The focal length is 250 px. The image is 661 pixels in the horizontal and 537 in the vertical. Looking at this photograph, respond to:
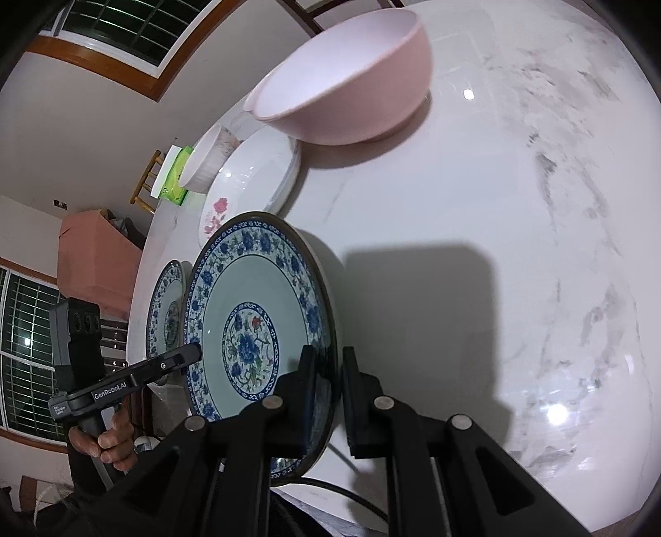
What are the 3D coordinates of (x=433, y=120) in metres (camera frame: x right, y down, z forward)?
(0.084, -0.129, 0.155)

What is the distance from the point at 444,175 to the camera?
141 mm

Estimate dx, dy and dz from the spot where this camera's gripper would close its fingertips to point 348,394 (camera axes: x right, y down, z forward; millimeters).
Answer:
(7, 2, -46)

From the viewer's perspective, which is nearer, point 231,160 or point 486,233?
point 486,233

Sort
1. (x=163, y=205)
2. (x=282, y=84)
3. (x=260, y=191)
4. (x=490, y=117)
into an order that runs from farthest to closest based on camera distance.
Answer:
(x=163, y=205) > (x=260, y=191) > (x=282, y=84) > (x=490, y=117)

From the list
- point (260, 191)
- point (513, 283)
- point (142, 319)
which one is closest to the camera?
point (513, 283)

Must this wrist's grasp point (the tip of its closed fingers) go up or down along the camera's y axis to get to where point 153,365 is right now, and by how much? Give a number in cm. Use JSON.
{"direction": "down", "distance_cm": 3.3}

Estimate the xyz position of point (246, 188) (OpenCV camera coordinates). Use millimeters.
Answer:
(-102, -124, 296)

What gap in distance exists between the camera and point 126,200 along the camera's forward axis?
5.313 feet

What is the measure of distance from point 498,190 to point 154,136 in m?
1.72

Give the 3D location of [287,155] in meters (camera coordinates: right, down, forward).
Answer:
(-0.043, -0.147, 0.257)

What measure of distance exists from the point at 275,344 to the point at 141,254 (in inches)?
97.15

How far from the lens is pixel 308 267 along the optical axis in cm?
12.7

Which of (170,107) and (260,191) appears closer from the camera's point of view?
(260,191)

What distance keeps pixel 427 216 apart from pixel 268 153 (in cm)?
22.3

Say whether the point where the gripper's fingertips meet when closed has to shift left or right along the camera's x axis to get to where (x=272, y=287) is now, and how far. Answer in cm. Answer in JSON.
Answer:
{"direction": "left", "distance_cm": 3.6}

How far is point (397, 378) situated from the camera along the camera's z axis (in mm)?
130

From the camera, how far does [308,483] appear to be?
14.3 centimetres

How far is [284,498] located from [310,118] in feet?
0.96

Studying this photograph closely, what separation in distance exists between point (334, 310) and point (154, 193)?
0.58m

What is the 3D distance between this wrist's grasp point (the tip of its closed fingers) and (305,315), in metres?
0.03

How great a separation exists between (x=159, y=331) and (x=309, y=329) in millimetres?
351

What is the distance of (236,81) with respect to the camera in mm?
850

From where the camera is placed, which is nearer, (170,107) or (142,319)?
(142,319)

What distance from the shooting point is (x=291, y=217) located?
0.727 feet

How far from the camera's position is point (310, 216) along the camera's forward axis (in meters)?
0.21

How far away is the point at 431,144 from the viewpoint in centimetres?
15.2
